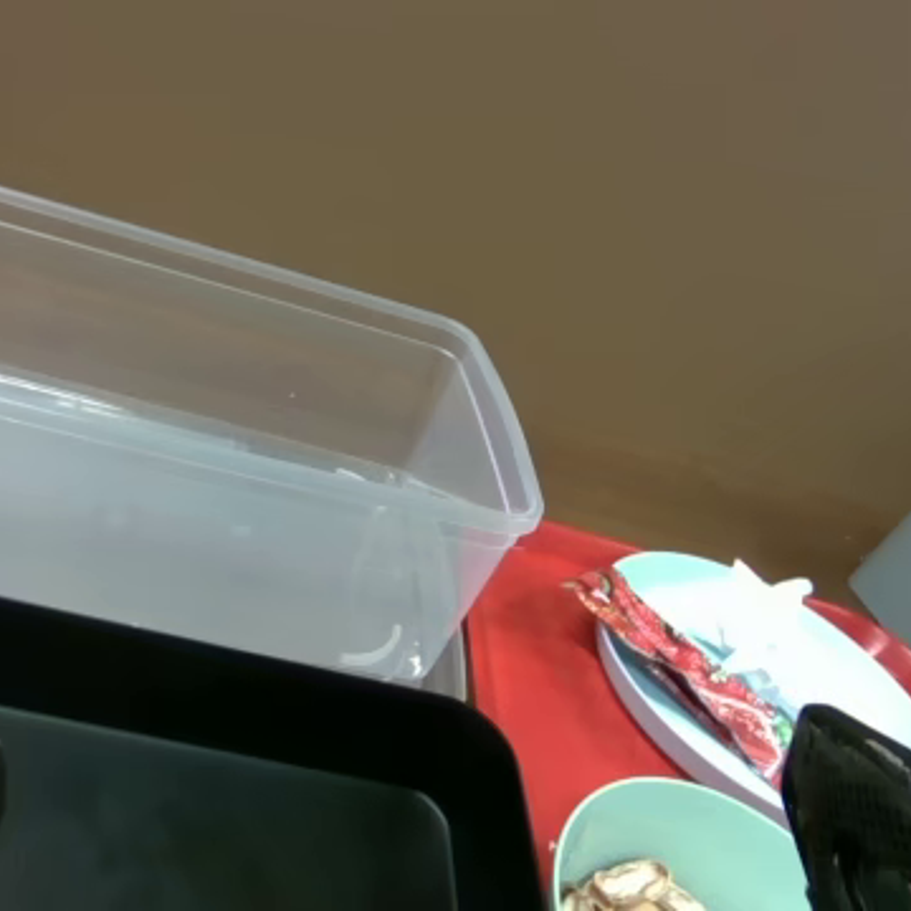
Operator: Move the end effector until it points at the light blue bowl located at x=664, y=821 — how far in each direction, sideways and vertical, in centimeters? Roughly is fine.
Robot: 10 centimetres to the right; 17 centimetres down
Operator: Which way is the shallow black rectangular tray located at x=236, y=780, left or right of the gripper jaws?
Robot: left
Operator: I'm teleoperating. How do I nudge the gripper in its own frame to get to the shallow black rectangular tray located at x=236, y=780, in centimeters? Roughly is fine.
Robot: 5 centimetres to the left; 15 centimetres down; 13 centimetres forward
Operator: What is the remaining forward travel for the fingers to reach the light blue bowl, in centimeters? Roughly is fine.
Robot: approximately 13 centimetres
